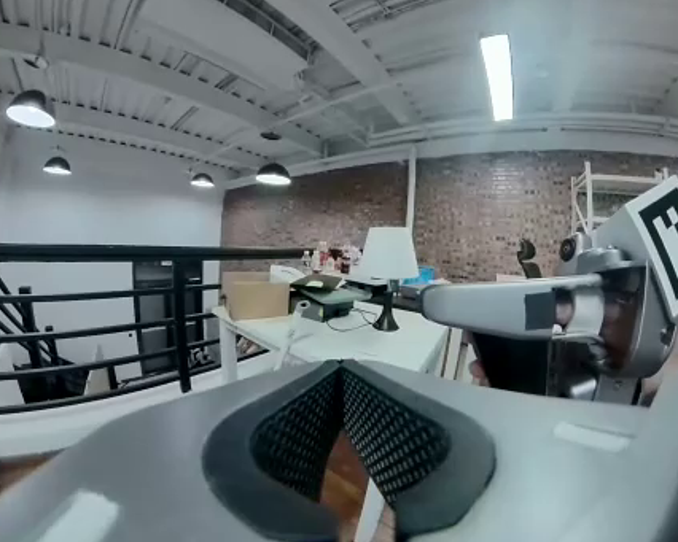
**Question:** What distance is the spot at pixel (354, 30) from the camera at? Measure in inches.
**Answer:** Roughly 62.5 in.

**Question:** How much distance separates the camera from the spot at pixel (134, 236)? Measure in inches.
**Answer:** Roughly 184.7 in.

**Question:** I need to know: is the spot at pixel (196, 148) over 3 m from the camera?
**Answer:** Yes.

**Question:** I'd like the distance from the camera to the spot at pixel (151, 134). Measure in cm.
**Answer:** Roughly 327.8 cm.

